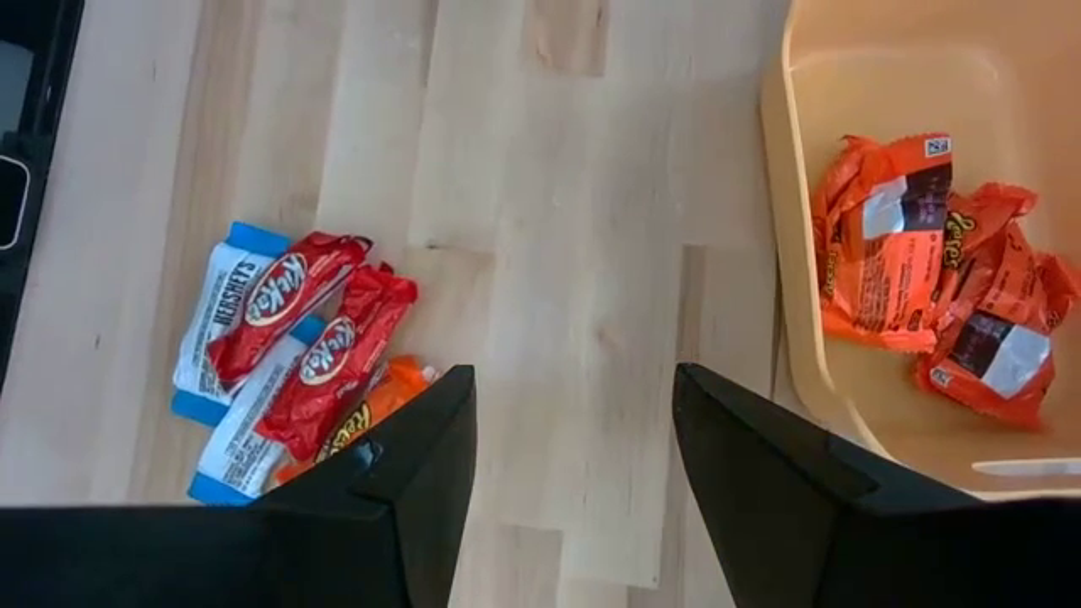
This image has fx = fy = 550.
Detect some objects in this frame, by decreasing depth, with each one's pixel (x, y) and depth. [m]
- orange plastic bin: [1000, 76], 0.255 m
- white blue Hershey's packet: [233, 266], 0.249 m
- white blue Hershey's packet: [233, 466], 0.241 m
- red Kit Kat packet: [299, 281], 0.238 m
- red Kit Kat packet: [336, 370], 0.236 m
- orange Reese's packet: [973, 220], 0.226 m
- orange Reese's packet: [879, 211], 0.212 m

